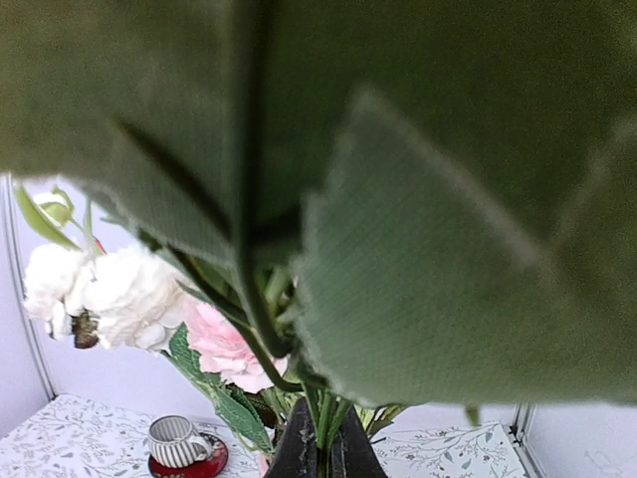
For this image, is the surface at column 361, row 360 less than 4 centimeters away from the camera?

No

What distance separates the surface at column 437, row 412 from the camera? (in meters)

Looks like 0.582 meters.

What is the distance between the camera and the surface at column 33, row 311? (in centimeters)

Roughly 16.6 centimeters.

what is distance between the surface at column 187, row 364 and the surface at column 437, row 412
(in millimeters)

Approximately 578 millimeters.

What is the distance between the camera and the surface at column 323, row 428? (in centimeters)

7.1 centimeters from the camera.

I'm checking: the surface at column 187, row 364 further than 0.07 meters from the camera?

Yes

